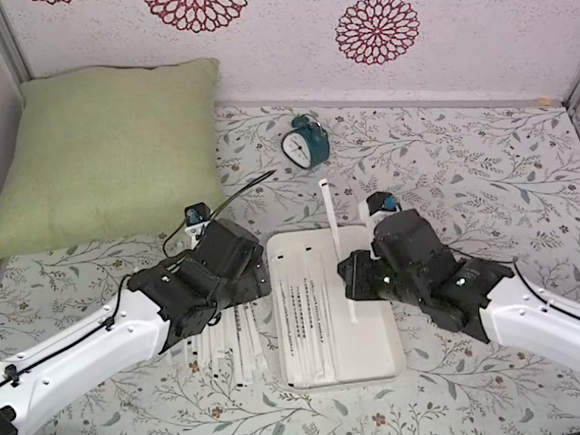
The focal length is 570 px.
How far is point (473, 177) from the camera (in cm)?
112.1
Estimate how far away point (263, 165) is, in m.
1.137
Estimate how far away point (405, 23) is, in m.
1.146
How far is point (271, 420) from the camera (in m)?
0.831
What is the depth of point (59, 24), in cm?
111.6
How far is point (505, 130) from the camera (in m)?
1.197
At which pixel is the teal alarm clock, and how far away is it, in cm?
(307, 144), 108.2 cm
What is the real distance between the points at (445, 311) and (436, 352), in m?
0.321
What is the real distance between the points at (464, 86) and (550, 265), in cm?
44.5
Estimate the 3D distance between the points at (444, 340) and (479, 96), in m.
0.601
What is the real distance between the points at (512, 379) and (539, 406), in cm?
4.9
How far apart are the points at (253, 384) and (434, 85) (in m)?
0.752
